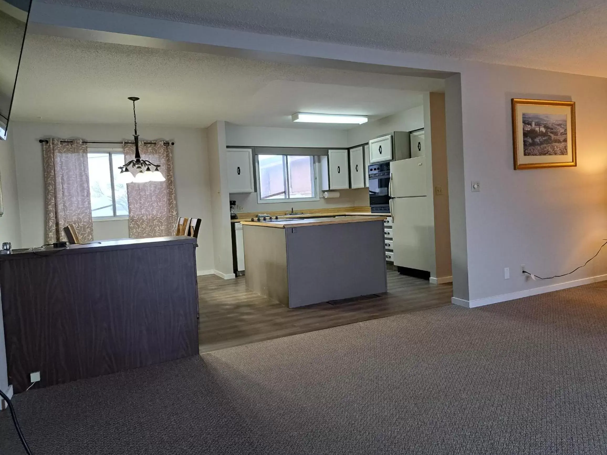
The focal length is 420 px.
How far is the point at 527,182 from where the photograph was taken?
434 cm

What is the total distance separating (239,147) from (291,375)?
16.9 ft

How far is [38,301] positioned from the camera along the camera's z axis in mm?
2723

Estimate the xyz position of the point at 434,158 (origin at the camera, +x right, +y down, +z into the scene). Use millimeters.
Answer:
(1670, -883, 5309)

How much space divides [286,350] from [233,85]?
9.42 ft

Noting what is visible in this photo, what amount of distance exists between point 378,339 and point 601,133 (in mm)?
3677

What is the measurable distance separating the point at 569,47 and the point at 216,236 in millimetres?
5336

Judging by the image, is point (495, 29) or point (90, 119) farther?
point (90, 119)

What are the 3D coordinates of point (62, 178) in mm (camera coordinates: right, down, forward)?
(-3435, -701, 5949)

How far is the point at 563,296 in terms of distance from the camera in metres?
4.31

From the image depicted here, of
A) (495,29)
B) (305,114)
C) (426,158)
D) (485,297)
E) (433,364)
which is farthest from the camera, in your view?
(305,114)

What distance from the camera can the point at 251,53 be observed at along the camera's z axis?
3137 millimetres

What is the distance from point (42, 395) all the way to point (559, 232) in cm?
493

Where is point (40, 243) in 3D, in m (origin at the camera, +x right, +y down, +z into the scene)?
(-3.71, 0.23, 5.89)

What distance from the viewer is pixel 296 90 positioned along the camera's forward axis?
16.2ft

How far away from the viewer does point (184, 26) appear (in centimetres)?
285

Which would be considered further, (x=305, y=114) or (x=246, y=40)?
(x=305, y=114)

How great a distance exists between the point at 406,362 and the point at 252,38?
2554 mm

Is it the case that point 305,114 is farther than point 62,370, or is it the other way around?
point 305,114

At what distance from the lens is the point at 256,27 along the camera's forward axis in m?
2.99

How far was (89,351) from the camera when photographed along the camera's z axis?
2.86 metres

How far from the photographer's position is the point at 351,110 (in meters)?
6.28

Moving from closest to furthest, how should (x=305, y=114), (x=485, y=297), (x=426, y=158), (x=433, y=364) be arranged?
(x=433, y=364)
(x=485, y=297)
(x=426, y=158)
(x=305, y=114)
